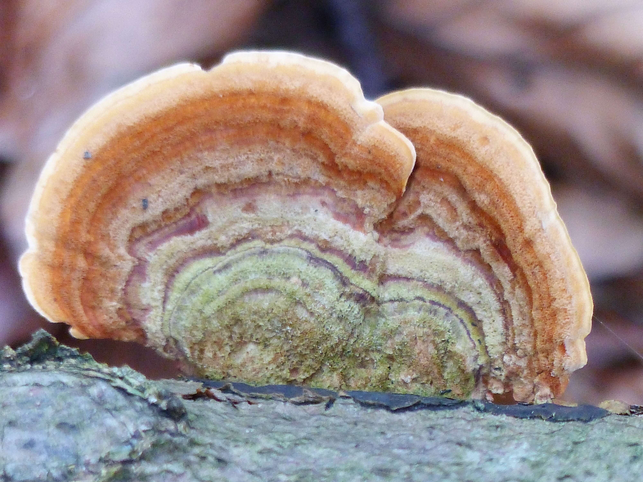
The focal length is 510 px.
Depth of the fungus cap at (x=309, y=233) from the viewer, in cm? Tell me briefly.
The z-distance from the camera to the fungus cap at (x=309, y=233) is 4.6 cm.
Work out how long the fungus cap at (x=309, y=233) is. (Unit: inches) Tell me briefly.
The physical length of the fungus cap at (x=309, y=233) comes to roughly 1.9 in.
